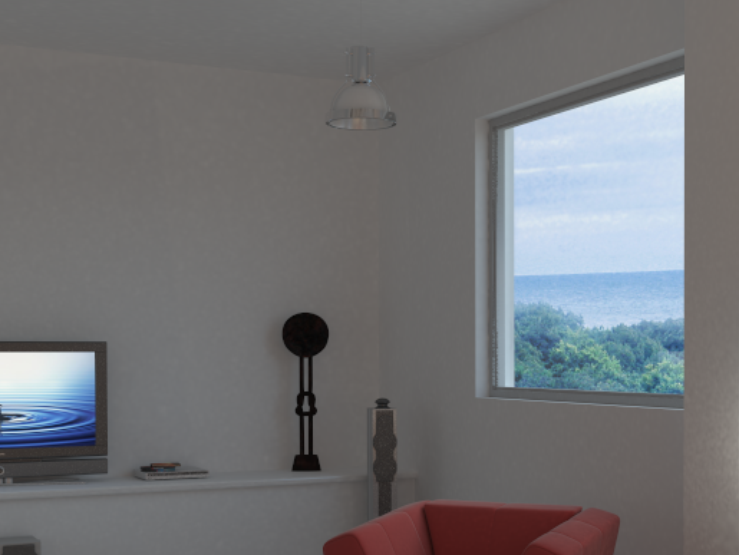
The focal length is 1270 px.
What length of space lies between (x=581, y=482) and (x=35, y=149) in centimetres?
423

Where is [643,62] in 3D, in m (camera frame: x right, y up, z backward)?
(1.43, 1.12, -6.66)

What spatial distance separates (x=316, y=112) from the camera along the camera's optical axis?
9472 mm

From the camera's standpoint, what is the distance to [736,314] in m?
5.60

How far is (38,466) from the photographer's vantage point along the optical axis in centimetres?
827

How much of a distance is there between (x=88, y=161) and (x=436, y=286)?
2485 millimetres

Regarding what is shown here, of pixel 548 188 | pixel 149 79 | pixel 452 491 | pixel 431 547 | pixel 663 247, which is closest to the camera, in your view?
pixel 431 547

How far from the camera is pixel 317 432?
9.33m

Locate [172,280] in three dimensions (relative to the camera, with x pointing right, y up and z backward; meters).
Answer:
(-1.36, -0.03, -8.96)

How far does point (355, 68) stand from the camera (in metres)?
6.83

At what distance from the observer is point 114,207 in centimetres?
882

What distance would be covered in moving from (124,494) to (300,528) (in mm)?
1231

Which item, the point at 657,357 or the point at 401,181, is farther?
the point at 401,181

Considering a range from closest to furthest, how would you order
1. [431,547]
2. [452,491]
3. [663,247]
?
[431,547] → [663,247] → [452,491]

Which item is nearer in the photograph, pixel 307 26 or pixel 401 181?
pixel 307 26

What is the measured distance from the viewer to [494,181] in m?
8.27

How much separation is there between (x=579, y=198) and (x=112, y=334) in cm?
337

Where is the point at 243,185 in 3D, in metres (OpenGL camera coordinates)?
(-0.89, 0.65, -9.21)

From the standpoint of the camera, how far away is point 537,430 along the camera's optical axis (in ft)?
24.6

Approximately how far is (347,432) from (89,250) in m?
2.27

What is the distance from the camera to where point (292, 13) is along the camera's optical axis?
7734 mm

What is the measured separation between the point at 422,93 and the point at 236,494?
3046 mm
